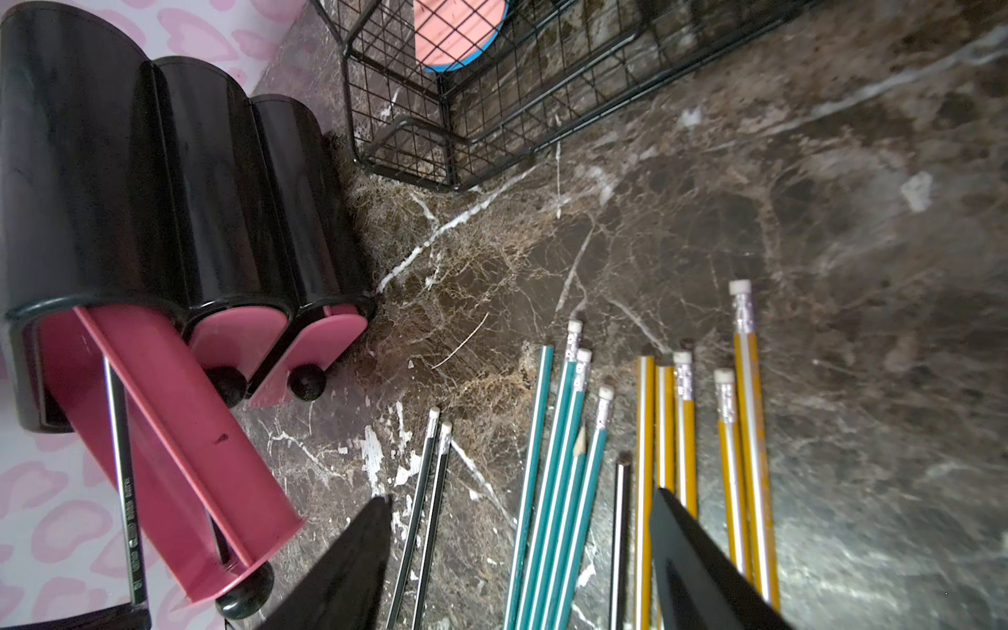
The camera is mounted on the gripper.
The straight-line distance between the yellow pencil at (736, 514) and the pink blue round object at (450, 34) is 24.6 centimetres.
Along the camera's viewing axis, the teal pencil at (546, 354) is 19.4 centimetres out.
